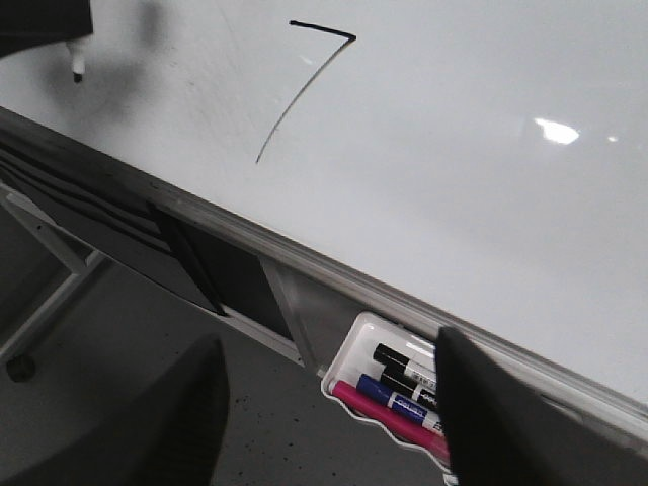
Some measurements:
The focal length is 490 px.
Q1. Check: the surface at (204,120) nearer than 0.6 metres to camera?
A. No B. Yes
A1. B.

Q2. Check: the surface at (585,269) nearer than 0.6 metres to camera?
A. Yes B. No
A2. A.

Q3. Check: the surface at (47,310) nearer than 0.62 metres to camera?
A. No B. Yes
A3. A.

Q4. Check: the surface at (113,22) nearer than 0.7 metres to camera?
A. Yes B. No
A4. A.

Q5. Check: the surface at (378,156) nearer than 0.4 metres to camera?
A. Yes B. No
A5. A.

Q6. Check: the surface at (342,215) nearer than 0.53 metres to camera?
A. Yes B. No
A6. A.

